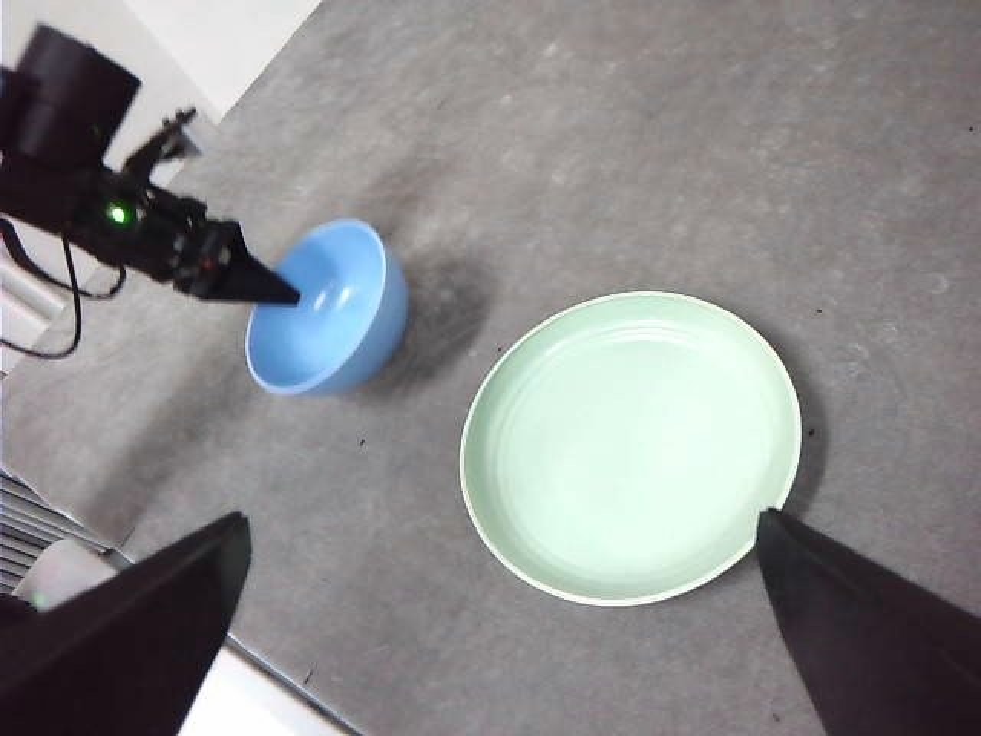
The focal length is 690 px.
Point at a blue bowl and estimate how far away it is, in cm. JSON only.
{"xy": [318, 345], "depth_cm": 54.3}
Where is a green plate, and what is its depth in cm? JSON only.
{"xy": [632, 436], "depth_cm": 41.8}
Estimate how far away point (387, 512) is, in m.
0.459
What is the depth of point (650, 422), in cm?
41.9
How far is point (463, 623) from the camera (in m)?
0.400
